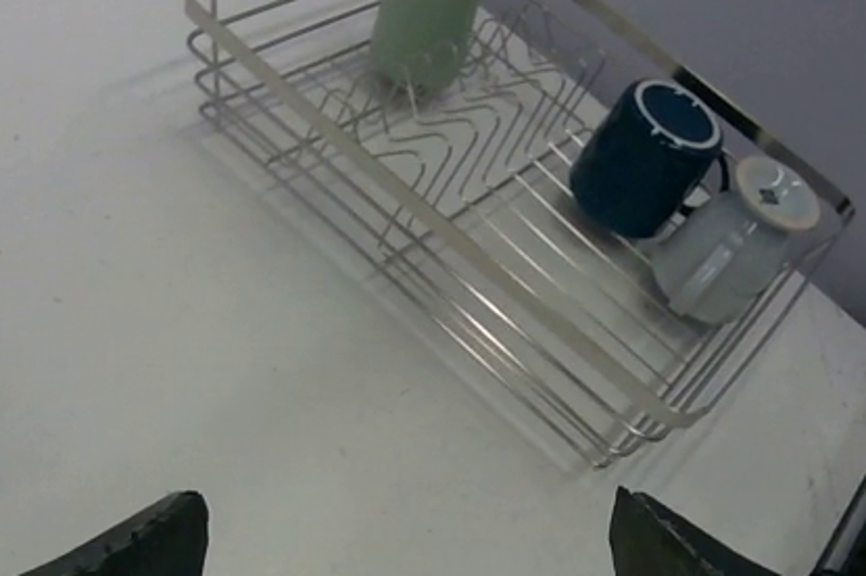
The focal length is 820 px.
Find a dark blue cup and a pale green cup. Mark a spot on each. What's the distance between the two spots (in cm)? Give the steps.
Dark blue cup: at (652, 155), depth: about 57.7 cm
Pale green cup: at (428, 30), depth: about 60.2 cm
Difference across the image: about 18.9 cm
Depth difference = 60.2 - 57.7 = 2.5 cm
Distance = sqrt(difference across the image^2 + depth difference^2) = sqrt(18.9^2 + 2.5^2) = 19.1 cm
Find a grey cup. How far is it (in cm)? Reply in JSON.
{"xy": [725, 249], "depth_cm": 57.3}
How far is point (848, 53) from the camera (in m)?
0.662
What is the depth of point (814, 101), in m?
0.696
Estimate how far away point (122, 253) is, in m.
0.497
